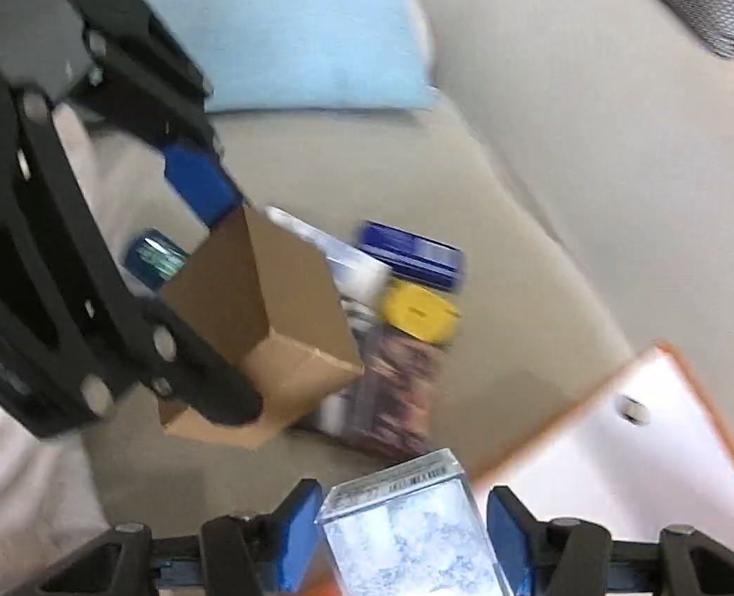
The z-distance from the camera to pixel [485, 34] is 53.1cm.
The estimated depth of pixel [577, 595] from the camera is 6.2cm.
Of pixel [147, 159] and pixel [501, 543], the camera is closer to pixel [501, 543].
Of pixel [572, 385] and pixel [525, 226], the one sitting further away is pixel [525, 226].
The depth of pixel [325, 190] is 45.6cm.
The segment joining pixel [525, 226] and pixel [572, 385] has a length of 17.1cm.
